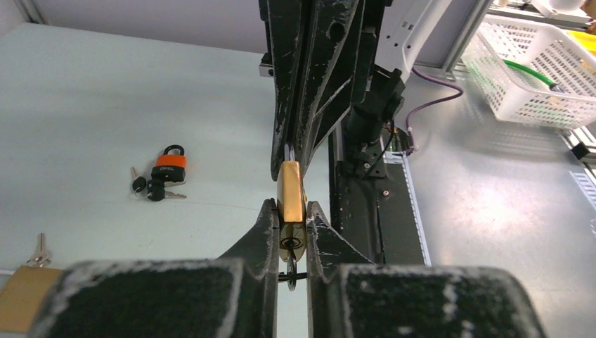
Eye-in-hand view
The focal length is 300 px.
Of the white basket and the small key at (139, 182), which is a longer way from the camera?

white basket

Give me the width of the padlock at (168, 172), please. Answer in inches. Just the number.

1.7

